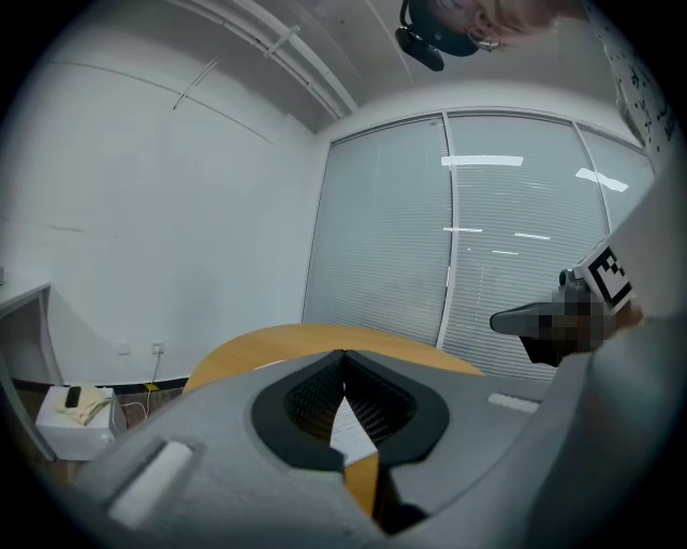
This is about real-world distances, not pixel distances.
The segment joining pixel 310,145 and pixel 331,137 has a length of twenty-eight centimetres.
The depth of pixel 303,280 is one hundred forty centimetres.
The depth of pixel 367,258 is one hundred eleven centimetres.
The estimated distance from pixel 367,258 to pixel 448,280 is fifty-three centimetres.
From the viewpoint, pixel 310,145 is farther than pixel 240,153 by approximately fifty-five centimetres.
